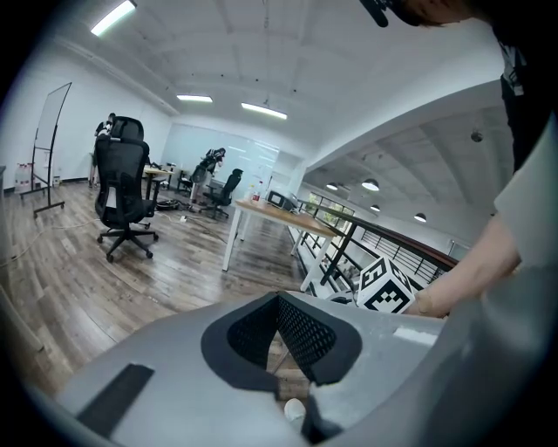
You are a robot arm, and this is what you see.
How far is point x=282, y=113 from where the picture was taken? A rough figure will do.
273 centimeters

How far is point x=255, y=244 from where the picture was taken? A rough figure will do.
228 centimeters

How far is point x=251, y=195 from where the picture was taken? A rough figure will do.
120 centimeters

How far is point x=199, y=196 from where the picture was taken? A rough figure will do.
343 centimeters

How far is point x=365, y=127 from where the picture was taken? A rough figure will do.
140 centimeters

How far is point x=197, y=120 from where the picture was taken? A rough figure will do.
368 centimeters

